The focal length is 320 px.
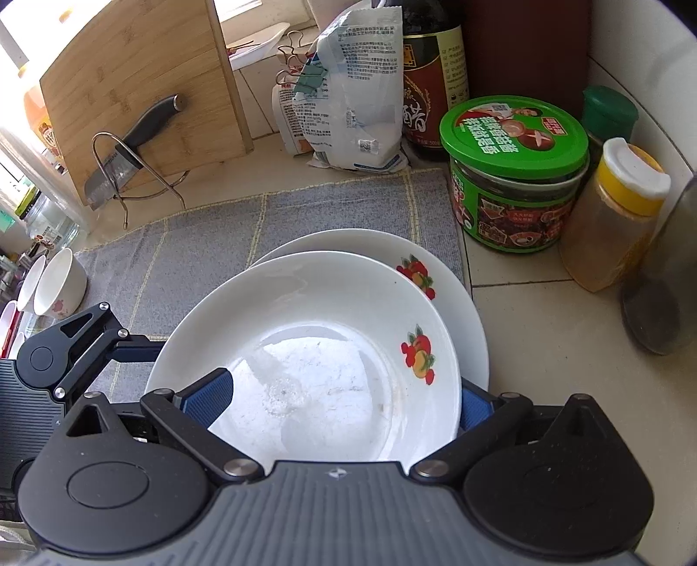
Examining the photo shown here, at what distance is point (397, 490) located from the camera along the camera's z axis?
5.1 centimetres

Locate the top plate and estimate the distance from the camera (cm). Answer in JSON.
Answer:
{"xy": [323, 348], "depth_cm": 16.1}

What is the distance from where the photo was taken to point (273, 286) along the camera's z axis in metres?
0.167

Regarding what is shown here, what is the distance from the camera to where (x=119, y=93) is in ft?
0.841

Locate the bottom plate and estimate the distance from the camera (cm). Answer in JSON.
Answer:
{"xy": [462, 301], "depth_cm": 15.7}

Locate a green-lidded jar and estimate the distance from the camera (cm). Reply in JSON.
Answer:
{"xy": [514, 174], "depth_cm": 14.6}

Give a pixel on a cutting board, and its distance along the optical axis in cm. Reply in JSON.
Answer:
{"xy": [144, 96], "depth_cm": 25.6}

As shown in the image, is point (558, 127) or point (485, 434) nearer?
point (485, 434)

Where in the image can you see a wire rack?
(126,153)

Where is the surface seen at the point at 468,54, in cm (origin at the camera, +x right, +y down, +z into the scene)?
(10.2, -18.9, 18.7)

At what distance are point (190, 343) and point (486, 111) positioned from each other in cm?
24.4

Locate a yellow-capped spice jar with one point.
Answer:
(619, 218)

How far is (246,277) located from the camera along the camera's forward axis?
0.544 feet

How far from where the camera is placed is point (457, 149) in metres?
0.168

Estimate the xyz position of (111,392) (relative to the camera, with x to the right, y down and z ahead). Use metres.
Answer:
(-0.232, 0.099, 0.257)

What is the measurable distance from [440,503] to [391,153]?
26.4 centimetres

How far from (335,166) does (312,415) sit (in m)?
0.248

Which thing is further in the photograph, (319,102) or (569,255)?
(319,102)

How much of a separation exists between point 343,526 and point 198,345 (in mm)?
148

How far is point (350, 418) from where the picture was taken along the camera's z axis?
0.141m

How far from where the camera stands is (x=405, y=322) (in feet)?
0.446

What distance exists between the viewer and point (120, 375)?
0.866 ft

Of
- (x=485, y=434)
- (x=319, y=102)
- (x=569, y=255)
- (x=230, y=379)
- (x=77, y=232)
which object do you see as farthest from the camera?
(x=77, y=232)
